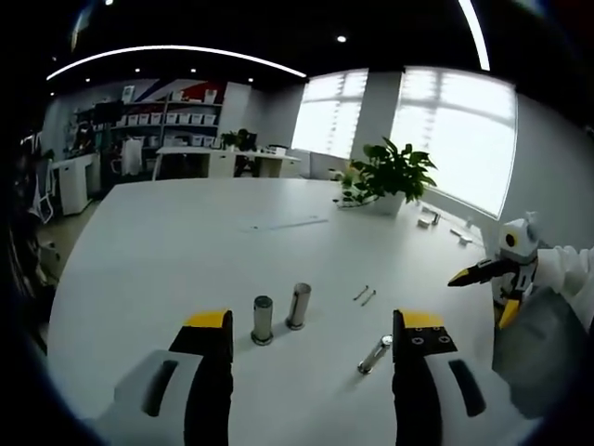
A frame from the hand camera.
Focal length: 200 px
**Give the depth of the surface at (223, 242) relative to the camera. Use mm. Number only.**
382

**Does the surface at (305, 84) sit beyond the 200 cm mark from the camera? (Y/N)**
Y

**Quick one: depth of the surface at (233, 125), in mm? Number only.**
4598

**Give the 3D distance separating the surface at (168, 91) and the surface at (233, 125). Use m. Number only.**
2.203

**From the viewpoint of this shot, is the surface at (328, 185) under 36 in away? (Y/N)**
N

